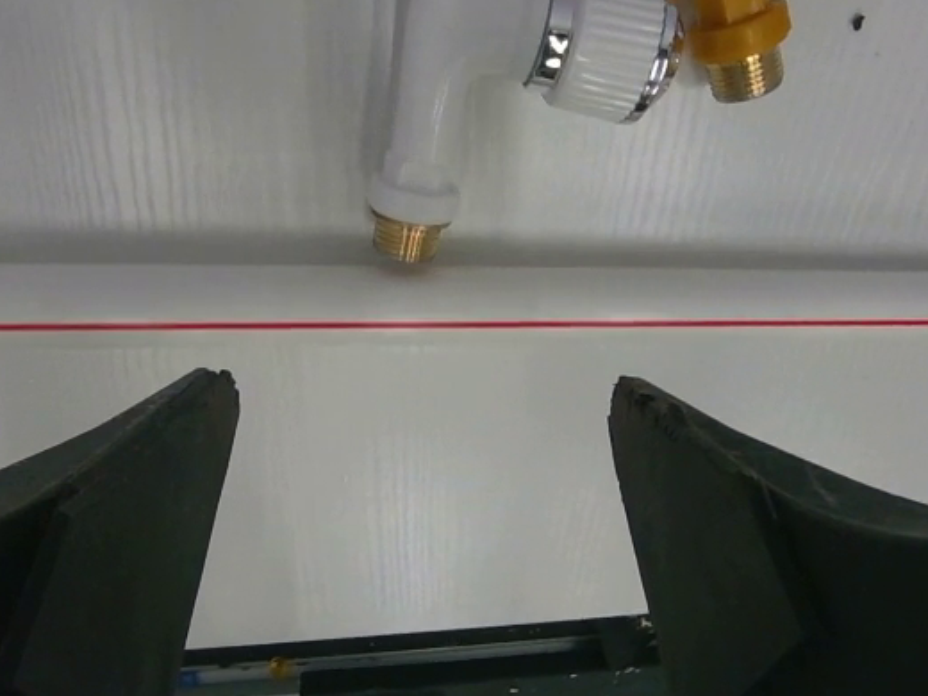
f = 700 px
Query: Sweeping the orange-gold faucet at (737,36) closer to the white faucet at (595,38): fingers go on which side of the orange-gold faucet at (737,36), left or right, in the camera view?
Result: right
Query: If the photo were cut vertically halfway between the white faucet at (595,38) and the orange-gold faucet at (737,36), would the white faucet at (595,38) be on the left or right piece?
Result: left
